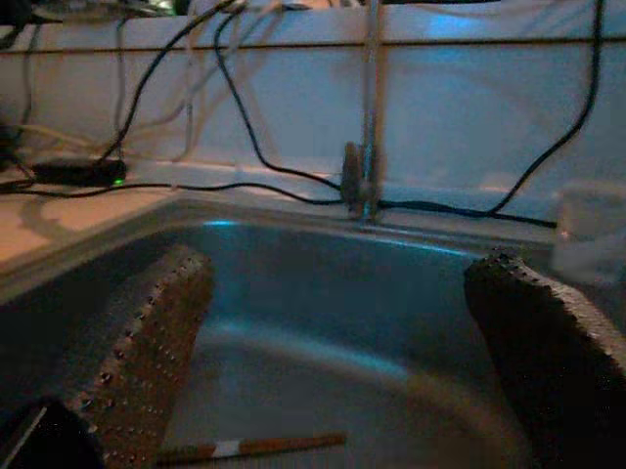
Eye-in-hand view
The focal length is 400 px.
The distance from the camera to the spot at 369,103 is 425 millimetres.
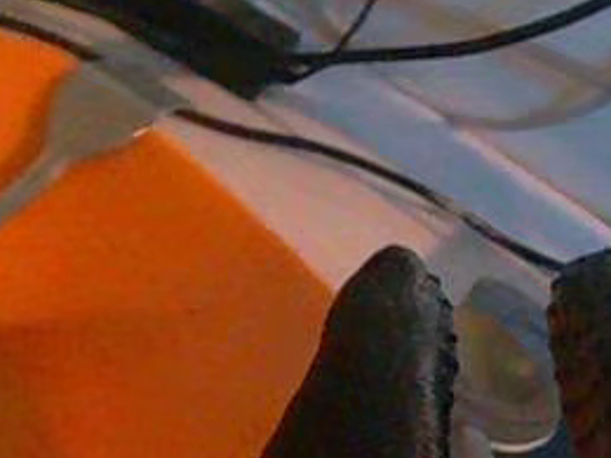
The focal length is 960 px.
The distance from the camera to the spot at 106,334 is 239 millimetres.
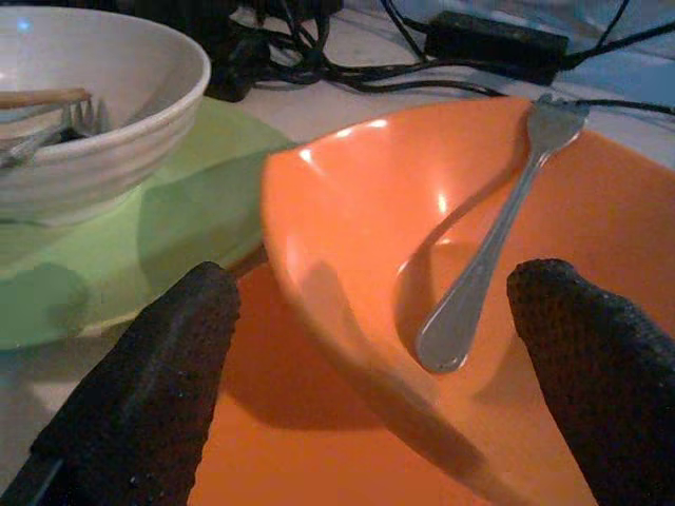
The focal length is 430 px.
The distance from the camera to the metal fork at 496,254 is 181 millimetres.
